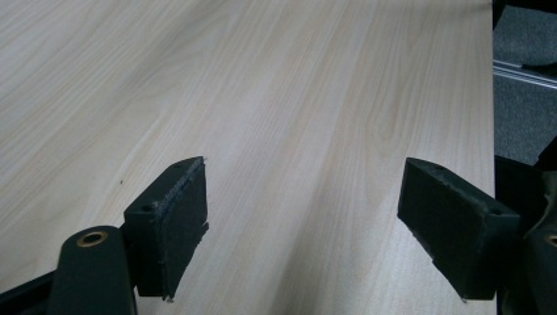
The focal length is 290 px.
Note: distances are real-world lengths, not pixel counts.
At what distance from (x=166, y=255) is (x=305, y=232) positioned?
0.350 ft

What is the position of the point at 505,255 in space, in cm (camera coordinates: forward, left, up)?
(6.8, -5.5, -2.4)

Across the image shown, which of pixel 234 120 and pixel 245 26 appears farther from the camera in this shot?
pixel 245 26

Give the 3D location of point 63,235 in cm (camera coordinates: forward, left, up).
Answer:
(16.4, 12.5, -4.5)

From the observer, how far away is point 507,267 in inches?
2.71

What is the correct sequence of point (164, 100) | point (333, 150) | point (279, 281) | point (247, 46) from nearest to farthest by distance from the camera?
point (279, 281) < point (333, 150) < point (164, 100) < point (247, 46)

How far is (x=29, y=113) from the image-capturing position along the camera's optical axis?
0.211 meters

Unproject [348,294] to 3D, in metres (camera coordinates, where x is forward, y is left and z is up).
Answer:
(0.148, -0.036, -0.071)

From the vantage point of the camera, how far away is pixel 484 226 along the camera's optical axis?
67 mm

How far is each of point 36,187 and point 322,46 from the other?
23.5 cm

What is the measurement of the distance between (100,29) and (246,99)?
166mm

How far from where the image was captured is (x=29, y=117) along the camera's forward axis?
0.686 ft

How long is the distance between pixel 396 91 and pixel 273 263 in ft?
0.517

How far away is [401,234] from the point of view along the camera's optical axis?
0.537 feet

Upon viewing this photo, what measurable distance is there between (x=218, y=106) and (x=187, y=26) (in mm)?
105

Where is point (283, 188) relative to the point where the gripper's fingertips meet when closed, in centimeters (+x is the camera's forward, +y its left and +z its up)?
(6.6, 0.7, -1.2)

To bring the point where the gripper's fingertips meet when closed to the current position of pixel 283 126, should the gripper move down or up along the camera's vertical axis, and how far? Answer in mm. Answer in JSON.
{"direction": "up", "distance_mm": 30}

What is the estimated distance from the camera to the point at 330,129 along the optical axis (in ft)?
0.663

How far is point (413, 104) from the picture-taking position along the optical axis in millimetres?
214

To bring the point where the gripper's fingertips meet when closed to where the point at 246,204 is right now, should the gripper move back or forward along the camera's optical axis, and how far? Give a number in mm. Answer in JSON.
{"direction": "forward", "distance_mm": 60}

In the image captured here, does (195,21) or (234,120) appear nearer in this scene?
(234,120)

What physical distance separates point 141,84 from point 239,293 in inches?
6.88

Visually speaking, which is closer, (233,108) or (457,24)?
(233,108)

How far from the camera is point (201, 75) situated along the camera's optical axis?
230 millimetres

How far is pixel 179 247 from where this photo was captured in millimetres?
76

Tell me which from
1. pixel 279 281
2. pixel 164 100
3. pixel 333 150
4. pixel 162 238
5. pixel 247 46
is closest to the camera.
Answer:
pixel 162 238

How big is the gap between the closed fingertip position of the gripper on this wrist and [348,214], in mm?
70
